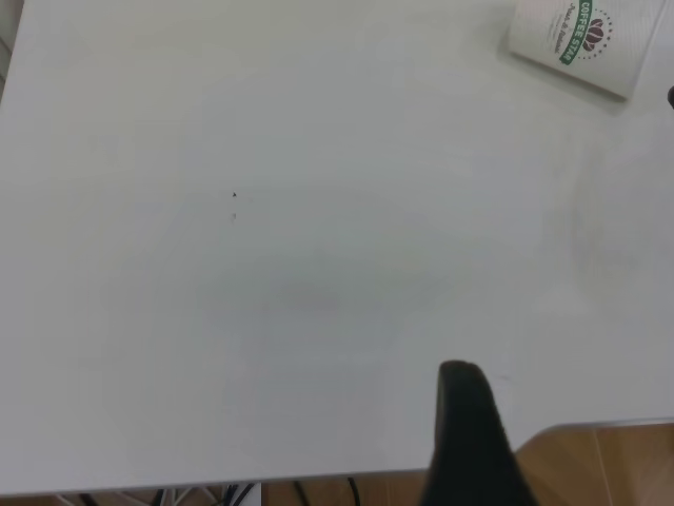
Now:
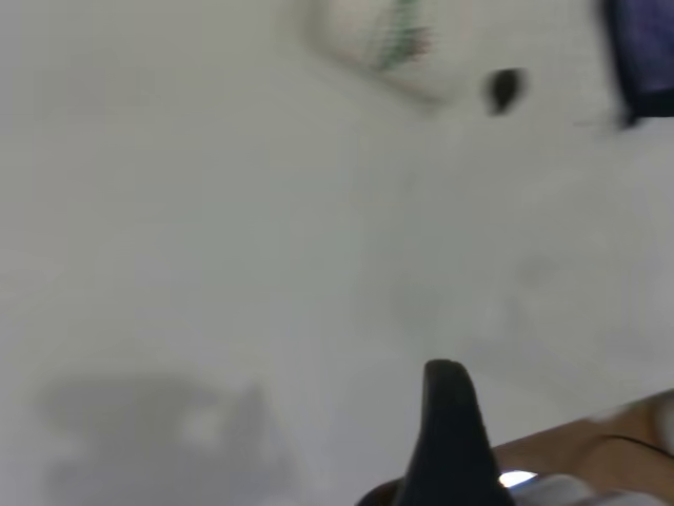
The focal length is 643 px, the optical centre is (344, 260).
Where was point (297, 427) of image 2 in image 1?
[471, 349]
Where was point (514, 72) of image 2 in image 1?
out of view
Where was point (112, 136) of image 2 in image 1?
[344, 100]
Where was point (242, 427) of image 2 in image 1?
[419, 338]
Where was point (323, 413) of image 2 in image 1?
[499, 343]
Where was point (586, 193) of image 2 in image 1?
out of view
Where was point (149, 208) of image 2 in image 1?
[364, 153]
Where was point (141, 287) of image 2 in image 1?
[348, 210]
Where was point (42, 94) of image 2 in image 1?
[298, 68]
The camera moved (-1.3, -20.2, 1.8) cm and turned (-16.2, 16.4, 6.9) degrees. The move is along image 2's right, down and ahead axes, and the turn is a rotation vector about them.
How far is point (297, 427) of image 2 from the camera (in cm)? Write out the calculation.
Match in image 1: (471, 349)
Lens distortion: small
Without the rotation = (471, 349) rotated by (16.2, -16.4, -6.9) degrees = (283, 161)
Disparity in y = 161 - 427 = -266 px
Pixels from centre = 161 - 260 = -99 px
Depth = (focal length * move down - pixels from centre * move ahead) / disparity = (643 * (-20.2) - (-99) * 1.8) / (-266) = (-12988.6 - (-178.2)) / (-266) = -12810.4 / (-266) = 48.2 cm
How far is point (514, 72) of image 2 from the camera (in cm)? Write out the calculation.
Match in image 1: out of view, so can't triangulate
Depth: about 57.4 cm
